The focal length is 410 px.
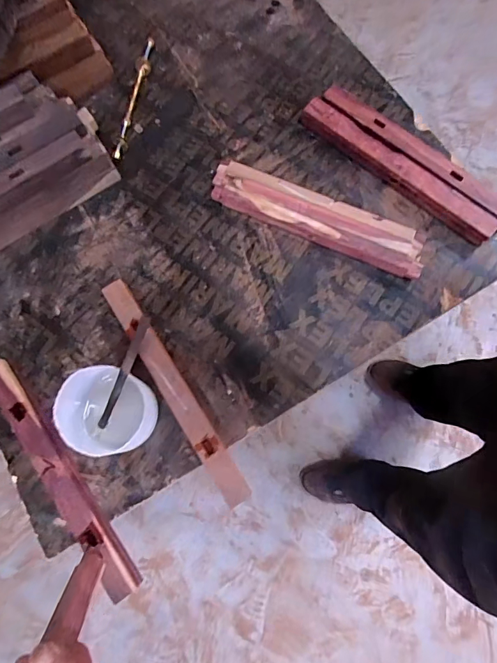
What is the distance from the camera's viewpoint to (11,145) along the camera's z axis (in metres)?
0.53

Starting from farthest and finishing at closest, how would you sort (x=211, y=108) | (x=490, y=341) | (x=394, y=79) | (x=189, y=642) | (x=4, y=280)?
(x=394, y=79), (x=490, y=341), (x=189, y=642), (x=211, y=108), (x=4, y=280)

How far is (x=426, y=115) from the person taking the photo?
1486 millimetres

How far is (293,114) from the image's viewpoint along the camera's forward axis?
0.64 meters

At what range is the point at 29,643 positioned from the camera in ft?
3.58

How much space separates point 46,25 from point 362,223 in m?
0.49

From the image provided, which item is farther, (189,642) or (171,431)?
(189,642)

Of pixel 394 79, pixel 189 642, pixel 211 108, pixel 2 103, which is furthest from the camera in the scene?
pixel 394 79

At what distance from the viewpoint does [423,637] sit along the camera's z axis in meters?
1.09

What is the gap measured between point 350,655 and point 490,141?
5.508ft

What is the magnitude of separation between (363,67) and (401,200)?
9.51 inches

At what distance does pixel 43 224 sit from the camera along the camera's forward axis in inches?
23.53

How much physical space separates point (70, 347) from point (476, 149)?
151.6cm

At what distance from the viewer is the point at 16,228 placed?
0.58 m

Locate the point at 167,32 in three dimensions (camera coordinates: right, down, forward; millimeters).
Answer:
(-133, -492, 672)

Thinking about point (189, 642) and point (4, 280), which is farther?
point (189, 642)

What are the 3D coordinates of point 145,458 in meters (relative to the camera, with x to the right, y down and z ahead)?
(-0.130, 0.161, 0.517)

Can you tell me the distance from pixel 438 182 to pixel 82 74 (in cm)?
55.2

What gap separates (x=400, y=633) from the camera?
1.08 metres

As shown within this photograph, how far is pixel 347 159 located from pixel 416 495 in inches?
21.49

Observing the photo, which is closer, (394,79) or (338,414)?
(338,414)

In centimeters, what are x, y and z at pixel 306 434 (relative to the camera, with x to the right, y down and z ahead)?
(17.7, 31.4, 125.1)

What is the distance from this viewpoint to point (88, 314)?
568mm
